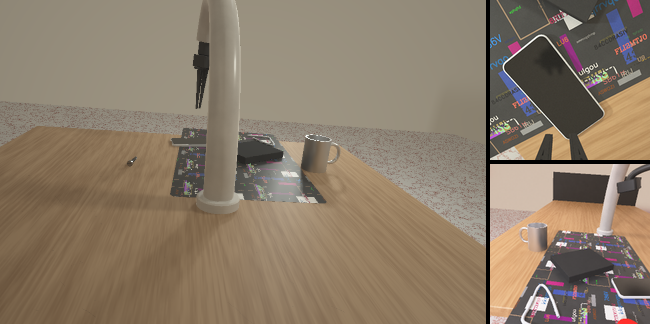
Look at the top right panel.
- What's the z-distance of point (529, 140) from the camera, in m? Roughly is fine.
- Depth: 0.27 m.
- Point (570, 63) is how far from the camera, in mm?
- I'd say 243 mm.
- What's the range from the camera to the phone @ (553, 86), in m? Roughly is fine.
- 0.24 m.
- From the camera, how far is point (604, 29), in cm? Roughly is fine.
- I'd say 23 cm.
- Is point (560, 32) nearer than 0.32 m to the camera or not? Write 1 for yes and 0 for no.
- 1
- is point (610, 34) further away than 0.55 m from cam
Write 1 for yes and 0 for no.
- 0
